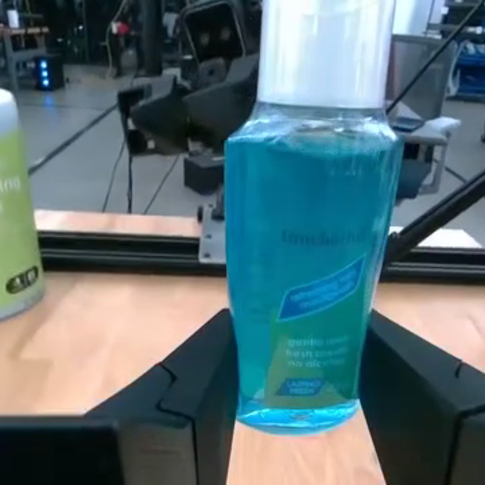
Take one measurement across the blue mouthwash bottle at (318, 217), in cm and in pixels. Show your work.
Physical span: about 3.0 cm
Opposite edges: (225, 217), (391, 217)
Span in pixels = 391 - 225 = 166 px
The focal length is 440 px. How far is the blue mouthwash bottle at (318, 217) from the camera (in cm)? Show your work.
Distance from the camera = focal length * physical span / span in pixels = 440 * 3.0 / 166 = 8.0 cm
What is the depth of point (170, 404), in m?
0.06
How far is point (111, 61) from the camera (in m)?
5.23
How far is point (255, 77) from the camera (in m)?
0.29
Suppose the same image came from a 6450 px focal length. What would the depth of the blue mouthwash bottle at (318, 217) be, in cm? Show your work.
Distance from the camera = focal length * physical span / span in pixels = 6450 * 3.0 / 166 = 116.6 cm
